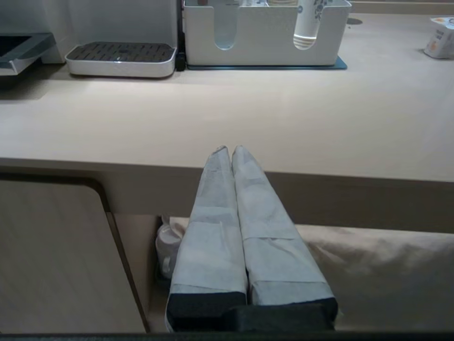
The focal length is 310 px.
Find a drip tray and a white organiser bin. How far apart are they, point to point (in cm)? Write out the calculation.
Drip tray: pixel (121, 59), depth ≈ 52.8 cm
White organiser bin: pixel (265, 44), depth ≈ 54.4 cm
Difference in the image plane ≈ 25.3 cm
Depth difference = 54.4 - 52.8 = 1.6 cm
Distance = sqrt(difference in the image plane^2 + depth difference^2) = sqrt(25.3^2 + 1.6^2) = 25.4 cm
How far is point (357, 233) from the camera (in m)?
0.68
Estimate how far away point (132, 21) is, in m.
0.56
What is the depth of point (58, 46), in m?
0.55
